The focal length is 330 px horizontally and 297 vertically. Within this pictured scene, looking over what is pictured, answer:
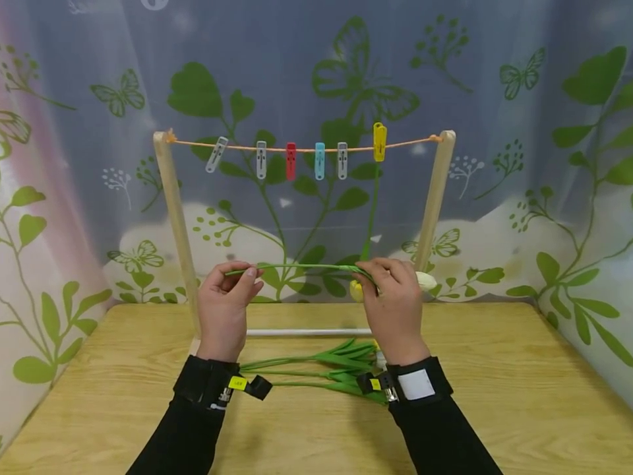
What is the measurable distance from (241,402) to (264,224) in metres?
0.35

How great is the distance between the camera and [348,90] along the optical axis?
19.73 inches

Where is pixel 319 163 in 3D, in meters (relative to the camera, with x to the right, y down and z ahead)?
(0.005, -0.118, 0.478)

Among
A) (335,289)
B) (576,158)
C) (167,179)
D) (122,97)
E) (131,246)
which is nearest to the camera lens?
(167,179)

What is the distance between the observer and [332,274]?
728mm

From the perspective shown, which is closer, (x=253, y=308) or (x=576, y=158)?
(x=576, y=158)

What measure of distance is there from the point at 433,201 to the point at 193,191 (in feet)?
1.35

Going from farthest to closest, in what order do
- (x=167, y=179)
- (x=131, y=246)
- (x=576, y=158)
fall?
(x=131, y=246)
(x=576, y=158)
(x=167, y=179)

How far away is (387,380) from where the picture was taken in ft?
1.43

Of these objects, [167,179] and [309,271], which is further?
[309,271]

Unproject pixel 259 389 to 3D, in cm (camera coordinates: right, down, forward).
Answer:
(-7.3, 21.6, 42.2)

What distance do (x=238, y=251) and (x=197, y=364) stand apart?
30.4 cm

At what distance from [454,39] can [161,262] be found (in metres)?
0.68

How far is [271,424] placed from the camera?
0.52m

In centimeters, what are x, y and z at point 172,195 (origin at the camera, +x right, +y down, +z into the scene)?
(-21.0, -6.8, 47.5)

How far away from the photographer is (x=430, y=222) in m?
0.53

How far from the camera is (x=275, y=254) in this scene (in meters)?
0.68

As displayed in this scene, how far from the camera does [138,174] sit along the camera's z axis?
0.57 meters

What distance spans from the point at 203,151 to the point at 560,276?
74.8 cm

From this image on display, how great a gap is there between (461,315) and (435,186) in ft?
1.35

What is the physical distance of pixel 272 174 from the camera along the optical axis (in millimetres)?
581

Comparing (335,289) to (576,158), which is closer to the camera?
(576,158)

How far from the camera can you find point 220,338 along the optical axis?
0.43 m
